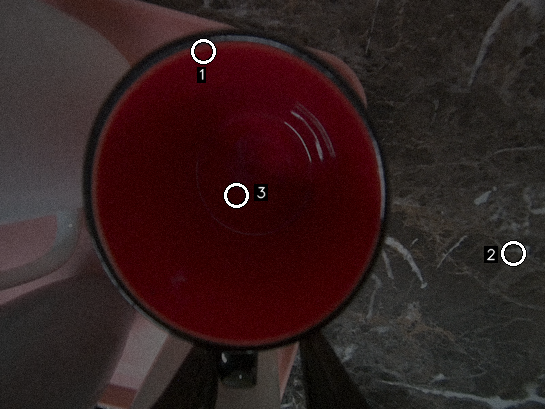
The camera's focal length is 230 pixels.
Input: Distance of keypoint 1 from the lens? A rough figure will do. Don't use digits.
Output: Six centimetres.
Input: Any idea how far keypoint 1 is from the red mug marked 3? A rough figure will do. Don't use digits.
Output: Nine centimetres.
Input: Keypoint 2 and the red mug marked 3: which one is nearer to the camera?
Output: The red mug marked 3.
